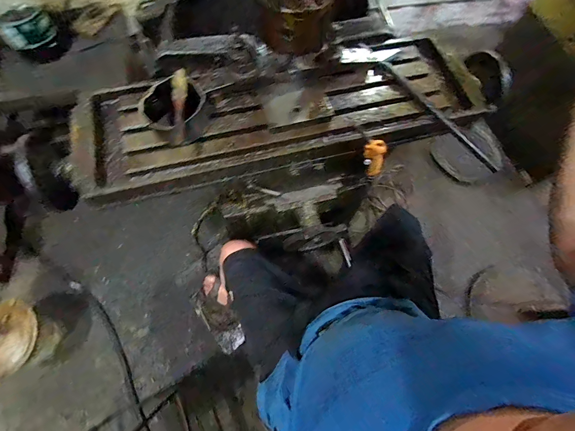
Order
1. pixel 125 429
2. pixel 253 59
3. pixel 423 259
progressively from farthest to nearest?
pixel 125 429 → pixel 423 259 → pixel 253 59

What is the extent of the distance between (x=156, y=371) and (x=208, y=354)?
20.6cm

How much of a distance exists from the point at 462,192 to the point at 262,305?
4.323 ft

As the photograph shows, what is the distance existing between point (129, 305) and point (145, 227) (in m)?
0.36

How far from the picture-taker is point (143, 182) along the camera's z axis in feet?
1.70

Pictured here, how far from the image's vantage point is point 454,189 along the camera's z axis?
1.49m

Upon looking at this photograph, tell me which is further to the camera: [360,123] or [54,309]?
[54,309]

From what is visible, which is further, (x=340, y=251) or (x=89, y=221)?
(x=89, y=221)

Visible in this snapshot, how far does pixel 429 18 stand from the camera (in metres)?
1.88

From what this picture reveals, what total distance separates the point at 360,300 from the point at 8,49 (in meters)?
1.55

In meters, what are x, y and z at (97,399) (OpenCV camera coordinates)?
(-0.787, 0.762, 1.203)

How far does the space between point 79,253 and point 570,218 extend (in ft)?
5.14

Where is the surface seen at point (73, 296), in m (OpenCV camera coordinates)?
(-0.924, 0.350, 1.251)

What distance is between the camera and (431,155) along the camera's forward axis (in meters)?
1.57

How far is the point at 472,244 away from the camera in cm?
150.0

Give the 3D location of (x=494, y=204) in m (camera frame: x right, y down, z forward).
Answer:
(1.048, -0.056, 1.468)

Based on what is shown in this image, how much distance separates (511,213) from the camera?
1472 millimetres

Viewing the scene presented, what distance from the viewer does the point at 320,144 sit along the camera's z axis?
561mm

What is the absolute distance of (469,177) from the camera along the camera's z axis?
1562 millimetres

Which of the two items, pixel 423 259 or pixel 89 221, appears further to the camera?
pixel 89 221

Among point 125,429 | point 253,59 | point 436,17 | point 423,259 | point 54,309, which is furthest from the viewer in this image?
point 436,17

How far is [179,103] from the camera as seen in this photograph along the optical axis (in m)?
0.50

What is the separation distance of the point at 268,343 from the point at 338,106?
501mm
